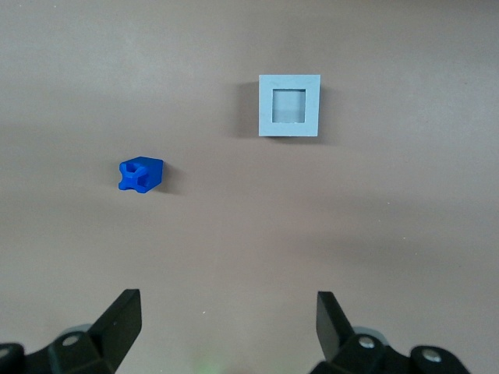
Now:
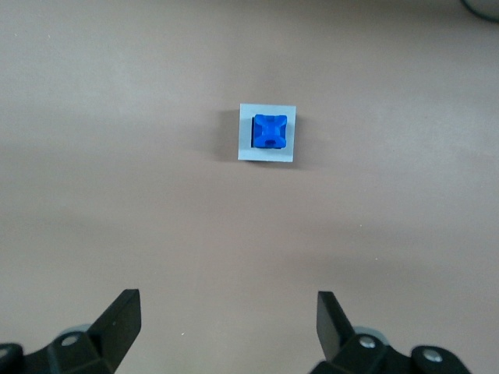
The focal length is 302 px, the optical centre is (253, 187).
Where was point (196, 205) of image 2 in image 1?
[214, 183]
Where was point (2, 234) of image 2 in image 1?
[24, 215]
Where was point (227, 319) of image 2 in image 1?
[248, 298]
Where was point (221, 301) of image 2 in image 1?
[243, 281]
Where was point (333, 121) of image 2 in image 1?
[360, 90]
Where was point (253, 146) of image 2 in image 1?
[274, 120]
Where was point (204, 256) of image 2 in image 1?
[224, 236]
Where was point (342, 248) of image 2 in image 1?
[368, 227]
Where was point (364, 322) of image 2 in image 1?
[390, 303]
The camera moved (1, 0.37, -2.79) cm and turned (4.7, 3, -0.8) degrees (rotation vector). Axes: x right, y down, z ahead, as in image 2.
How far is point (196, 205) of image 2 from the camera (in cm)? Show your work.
Match in image 1: (214, 183)
Lens distortion: small
Corrected for the turn = (214, 183) rotated by (-4.7, -3, 0.8) degrees = (198, 207)
Parallax in x = 198 - 196 = 2 px, too small to triangulate
Depth ≈ 58.1 cm
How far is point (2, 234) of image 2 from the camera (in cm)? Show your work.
Match in image 1: (24, 215)
Lens distortion: small
Corrected for the turn = (24, 215) rotated by (-4.7, -3, 0.8) degrees = (-5, 238)
Parallax in x = -5 - 2 = -7 px, too small to triangulate
Depth ≈ 57.8 cm
